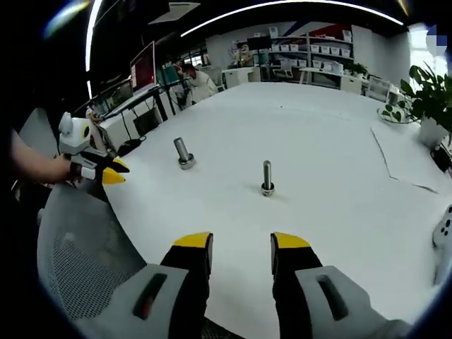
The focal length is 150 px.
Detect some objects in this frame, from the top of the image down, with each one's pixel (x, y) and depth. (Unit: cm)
1. white storage bin: [284, 47], 383.9 cm
2. white storage bin: [302, 63], 383.8 cm
3. white storage bin: [317, 64], 352.5 cm
4. computer monitor: [143, 67], 55.6 cm
5. metal bolt: [186, 160], 30.6 cm
6. metal bolt: [268, 187], 21.6 cm

